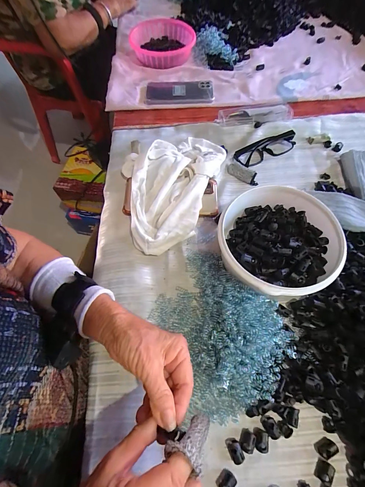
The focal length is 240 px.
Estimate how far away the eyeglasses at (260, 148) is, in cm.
48.9
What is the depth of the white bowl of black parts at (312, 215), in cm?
35.4
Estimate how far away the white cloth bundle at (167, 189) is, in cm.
43.4
